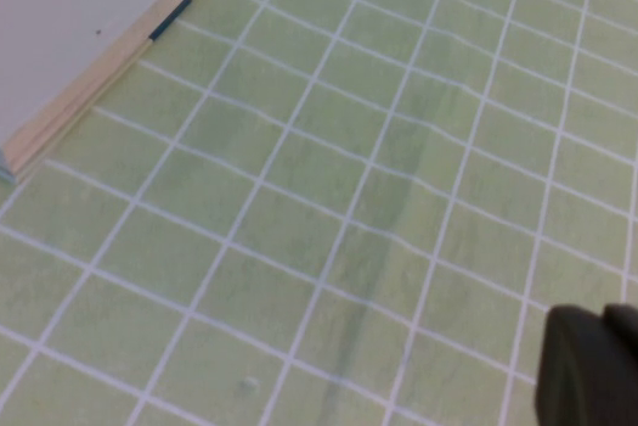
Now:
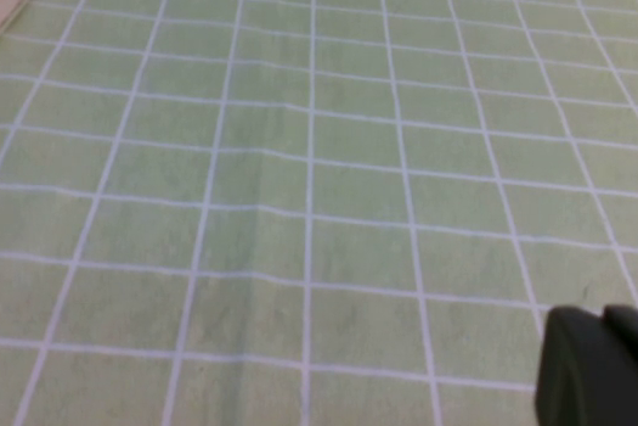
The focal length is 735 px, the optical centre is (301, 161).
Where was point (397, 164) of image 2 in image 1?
[545, 174]
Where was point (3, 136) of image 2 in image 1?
[226, 50]
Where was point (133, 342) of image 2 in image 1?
[289, 262]
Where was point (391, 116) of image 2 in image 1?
[555, 124]
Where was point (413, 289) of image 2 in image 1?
[521, 292]
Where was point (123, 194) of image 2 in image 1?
[308, 131]
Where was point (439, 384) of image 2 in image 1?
[515, 377]
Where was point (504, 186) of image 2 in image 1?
[634, 224]
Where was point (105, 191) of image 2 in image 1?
[294, 125]
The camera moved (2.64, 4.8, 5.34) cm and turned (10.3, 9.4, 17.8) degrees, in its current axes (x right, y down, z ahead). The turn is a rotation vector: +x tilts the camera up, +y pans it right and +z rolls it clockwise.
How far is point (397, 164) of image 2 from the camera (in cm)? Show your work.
Same point in image 1: (545, 174)
Lens distortion: small
Without the rotation = (545, 174) rotated by (-10.3, -9.4, -17.8) degrees = (433, 247)
Shift in y = 247 - 164 = 83 px
Pixels from centre = 247 - 161 = 86 px
Depth = (focal length × move down - pixels from centre × move ahead) / shift = (735 × 4.8 - 86 × 5.34) / 83 = (3528 - 459.24) / 83 = 3068.76 / 83 = 37.0 cm
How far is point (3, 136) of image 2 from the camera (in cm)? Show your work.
Same point in image 1: (226, 50)
Lens distortion: small
Without the rotation = (226, 50) rotated by (-10.3, -9.4, -17.8) degrees = (93, 228)
Shift in y = 228 - 136 = 92 px
Pixels from centre = 228 - 161 = 67 px
Depth = (focal length × move down - pixels from centre × move ahead) / shift = (735 × 4.8 - 67 × 5.34) / 92 = (3528 - 357.78) / 92 = 3170.22 / 92 = 34.5 cm
